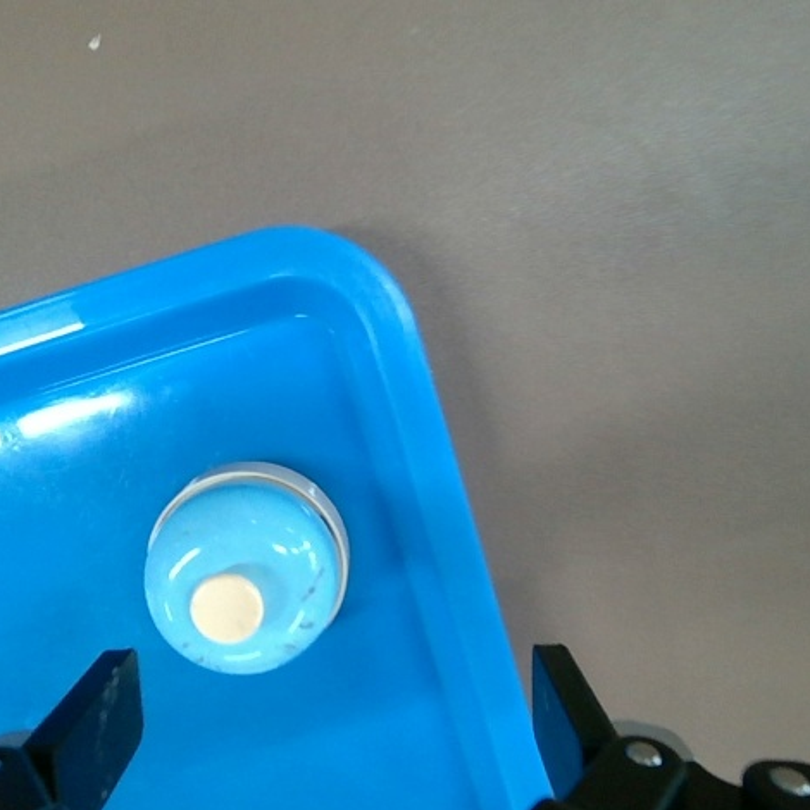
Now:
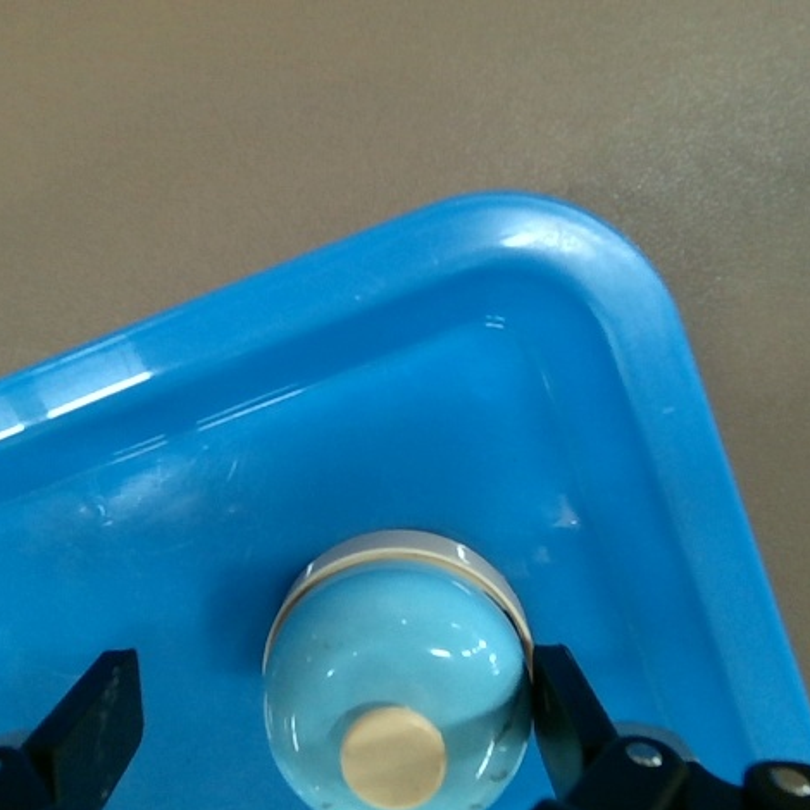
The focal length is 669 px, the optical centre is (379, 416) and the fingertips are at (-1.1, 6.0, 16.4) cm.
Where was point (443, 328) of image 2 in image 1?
[270, 317]
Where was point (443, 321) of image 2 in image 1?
[268, 312]
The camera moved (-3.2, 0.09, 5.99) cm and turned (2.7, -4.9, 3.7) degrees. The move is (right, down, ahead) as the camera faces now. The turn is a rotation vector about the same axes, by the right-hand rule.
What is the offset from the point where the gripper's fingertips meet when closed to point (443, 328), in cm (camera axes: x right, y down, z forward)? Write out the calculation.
Match in image 1: (270, 317)
Lens distortion: small
With the camera's turn undone = (270, 317) rotated by (-2.7, 4.9, -3.7) degrees = (323, 355)
Parallax in x = 323 - 443 = -120 px
Pixels from centre = 323 - 379 = -56 px
Depth = (focal length * move right - pixels from centre * move ahead) / parallax = (669 * (-3.2) - (-56) * 5.99) / (-120) = (-2140.8 - (-335.44)) / (-120) = -1805.36 / (-120) = 15.0 cm
Right of the camera = (x - centre x) * depth / focal length = (443 - 379) * 15.0 / 669 = 1.4 cm
Down from the camera = (y - centre y) * depth / focal length = (328 - 416) * 15.0 / 669 = -2.0 cm
From the fingertips = (right, down, depth) - fingertips = (1.4, -2.0, 15.0) - (-1.1, 6.0, 16.4) = (2.5, -8.0, -1.4) cm
Would closing now pinch that exact spot? no
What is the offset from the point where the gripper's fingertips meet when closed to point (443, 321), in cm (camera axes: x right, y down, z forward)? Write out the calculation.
Match in image 1: (268, 312)
Lens distortion: small
With the camera's turn undone = (268, 312) rotated by (-2.7, 4.9, -3.7) degrees = (321, 350)
Parallax in x = 321 - 443 = -122 px
Pixels from centre = 321 - 379 = -58 px
Depth = (focal length * move right - pixels from centre * move ahead) / parallax = (669 * (-3.2) - (-58) * 5.99) / (-122) = (-2140.8 - (-347.42)) / (-122) = -1793.38 / (-122) = 14.7 cm
Right of the camera = (x - centre x) * depth / focal length = (443 - 379) * 14.7 / 669 = 1.4 cm
Down from the camera = (y - centre y) * depth / focal length = (321 - 416) * 14.7 / 669 = -2.1 cm
From the fingertips = (right, down, depth) - fingertips = (1.4, -2.1, 14.7) - (-1.1, 6.0, 16.4) = (2.5, -8.1, -1.7) cm
Would closing now pinch that exact spot? no
